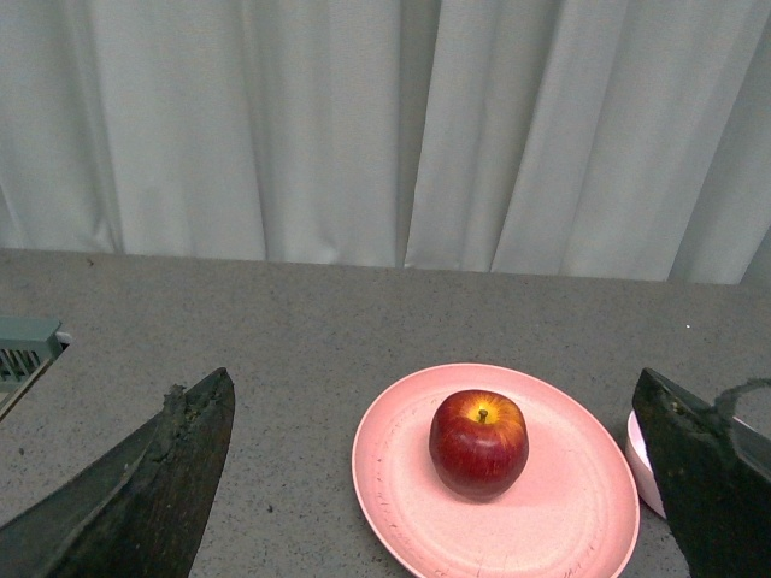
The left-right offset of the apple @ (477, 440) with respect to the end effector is 5.8 centimeters to the right.
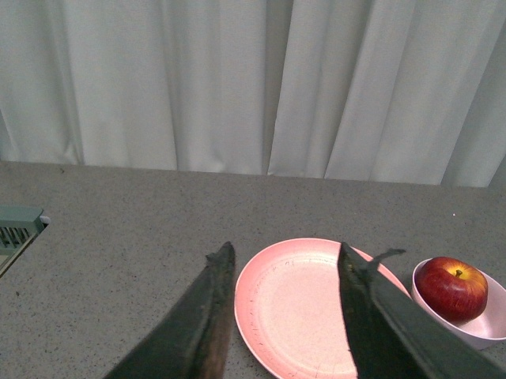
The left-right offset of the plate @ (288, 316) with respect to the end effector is 3.6 centimeters to the right.
